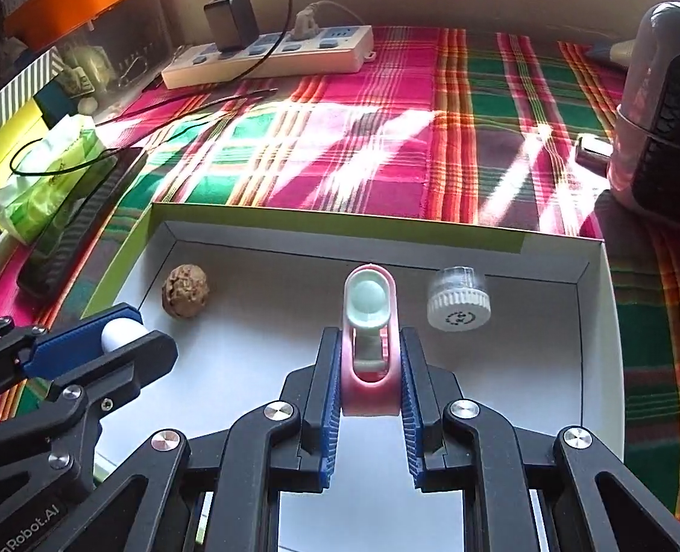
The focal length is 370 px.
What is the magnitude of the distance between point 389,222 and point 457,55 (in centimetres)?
26.8

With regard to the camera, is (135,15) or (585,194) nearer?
(585,194)

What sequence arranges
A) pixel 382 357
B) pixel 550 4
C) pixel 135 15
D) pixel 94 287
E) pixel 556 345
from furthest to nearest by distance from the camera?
1. pixel 135 15
2. pixel 550 4
3. pixel 94 287
4. pixel 556 345
5. pixel 382 357

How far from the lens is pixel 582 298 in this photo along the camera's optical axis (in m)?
0.149

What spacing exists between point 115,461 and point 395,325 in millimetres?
162

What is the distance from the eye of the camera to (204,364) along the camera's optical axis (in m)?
0.174

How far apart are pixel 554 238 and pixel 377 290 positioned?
0.274 feet

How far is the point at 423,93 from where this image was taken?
277 mm

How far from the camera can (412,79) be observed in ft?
0.959

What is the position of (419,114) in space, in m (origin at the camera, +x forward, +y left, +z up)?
(0.258, -0.060, 0.122)

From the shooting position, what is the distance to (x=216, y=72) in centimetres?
35.1

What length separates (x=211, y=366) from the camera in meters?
0.172

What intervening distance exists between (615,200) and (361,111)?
0.649 feet

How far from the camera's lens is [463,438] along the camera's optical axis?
0.244 ft

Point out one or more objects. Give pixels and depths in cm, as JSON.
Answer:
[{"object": "pink clip", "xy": [370, 324], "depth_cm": 11.3}, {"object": "walnut", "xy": [186, 291], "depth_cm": 17.2}, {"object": "white ribbed cap", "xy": [457, 299], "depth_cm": 13.9}, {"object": "white tray", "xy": [601, 324], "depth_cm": 12.4}]

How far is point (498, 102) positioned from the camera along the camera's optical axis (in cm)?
25.6

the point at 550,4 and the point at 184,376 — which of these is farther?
the point at 550,4

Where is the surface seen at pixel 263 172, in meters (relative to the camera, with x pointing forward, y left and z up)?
(0.247, 0.054, 0.071)
